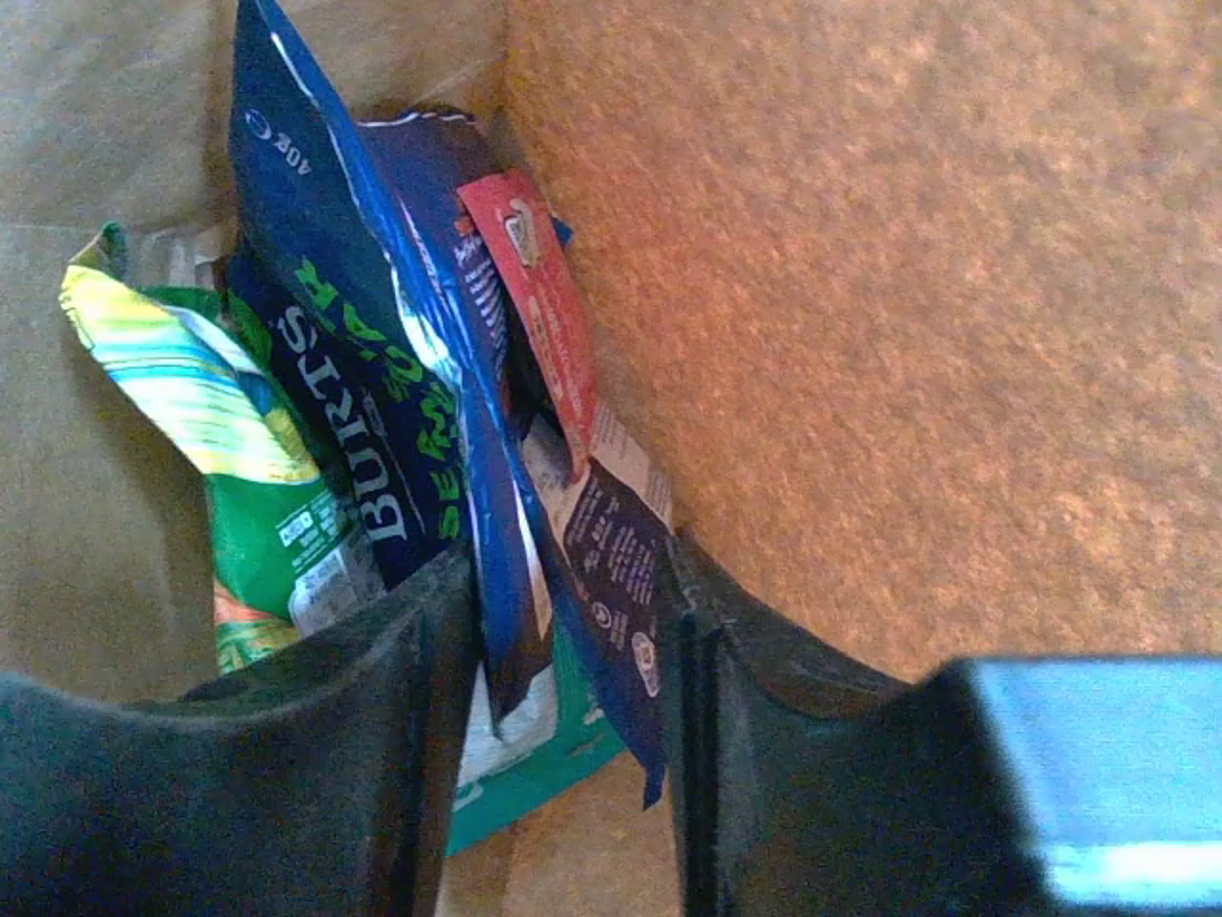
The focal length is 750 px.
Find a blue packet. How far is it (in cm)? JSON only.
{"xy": [354, 224], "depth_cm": 15.1}
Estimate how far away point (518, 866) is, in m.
0.260
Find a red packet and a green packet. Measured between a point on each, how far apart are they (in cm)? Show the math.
Red packet: at (510, 214), depth ≈ 23.1 cm
Green packet: at (294, 572), depth ≈ 15.7 cm
Offset across the image ≈ 10.6 cm
Depth offset = 23.1 − 15.7 = 7.4 cm
Total distance = √(offset across the image² + depth offset²) = √(10.6² + 7.4²) = 12.9 cm
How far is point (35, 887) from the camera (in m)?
0.032
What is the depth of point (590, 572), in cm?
22.9
